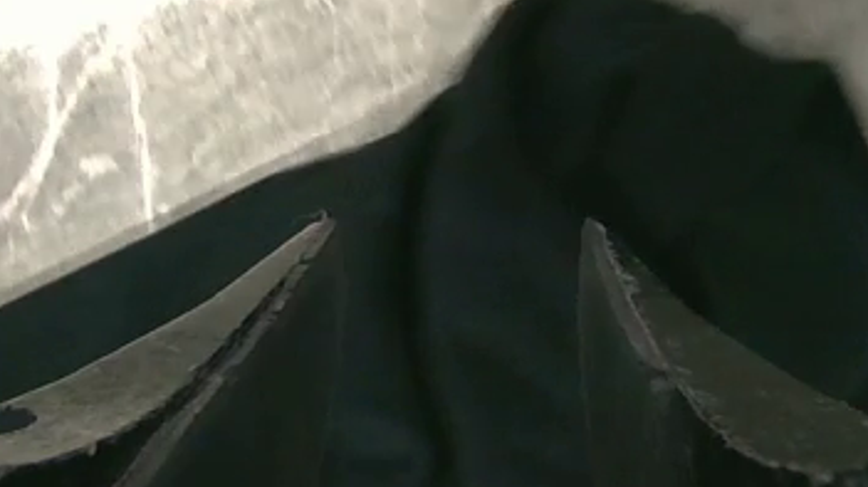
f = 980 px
Am I, at my fingertips, closer than 0.034 m to the black cloth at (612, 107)? Write 1 for yes and 0 for no. Answer: 0
